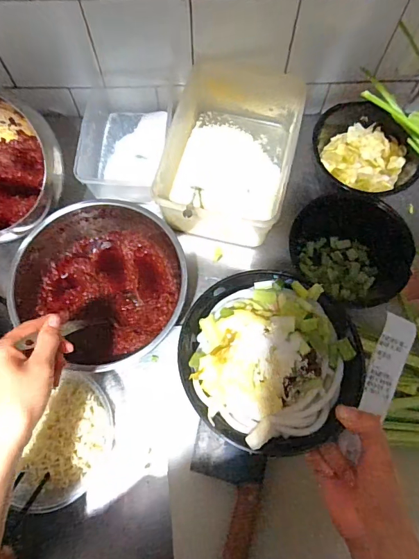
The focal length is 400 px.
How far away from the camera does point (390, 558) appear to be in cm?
32.6

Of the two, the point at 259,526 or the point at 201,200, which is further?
the point at 201,200

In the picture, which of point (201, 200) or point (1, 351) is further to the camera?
point (201, 200)

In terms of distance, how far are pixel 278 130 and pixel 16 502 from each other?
2.235 feet

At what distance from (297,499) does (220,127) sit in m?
0.602

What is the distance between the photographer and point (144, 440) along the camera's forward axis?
56.5 centimetres

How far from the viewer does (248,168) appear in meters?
0.698

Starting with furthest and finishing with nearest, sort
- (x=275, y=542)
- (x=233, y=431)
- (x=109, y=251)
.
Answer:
(x=109, y=251) > (x=275, y=542) > (x=233, y=431)

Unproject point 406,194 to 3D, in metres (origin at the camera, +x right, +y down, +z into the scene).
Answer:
(0.337, -0.145, 0.680)

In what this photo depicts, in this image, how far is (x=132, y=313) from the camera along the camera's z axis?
59.5 centimetres

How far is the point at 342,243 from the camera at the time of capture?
646 millimetres

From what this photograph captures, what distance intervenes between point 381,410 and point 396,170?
0.407 meters

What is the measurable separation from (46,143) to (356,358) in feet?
1.552

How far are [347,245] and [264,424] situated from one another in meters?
0.390

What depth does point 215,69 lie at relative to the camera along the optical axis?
70.4 centimetres

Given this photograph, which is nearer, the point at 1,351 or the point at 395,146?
the point at 1,351

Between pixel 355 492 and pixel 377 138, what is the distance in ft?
1.764

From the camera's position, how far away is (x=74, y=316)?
59.4 centimetres

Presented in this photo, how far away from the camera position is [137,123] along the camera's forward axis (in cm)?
73.2

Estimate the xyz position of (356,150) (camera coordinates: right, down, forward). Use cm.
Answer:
(24.5, -21.4, 66.2)

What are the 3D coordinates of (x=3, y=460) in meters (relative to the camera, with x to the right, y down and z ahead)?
(-0.173, 0.153, 0.334)

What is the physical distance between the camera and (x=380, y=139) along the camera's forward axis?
65.1 centimetres

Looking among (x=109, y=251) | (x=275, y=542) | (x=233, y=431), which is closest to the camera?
(x=233, y=431)
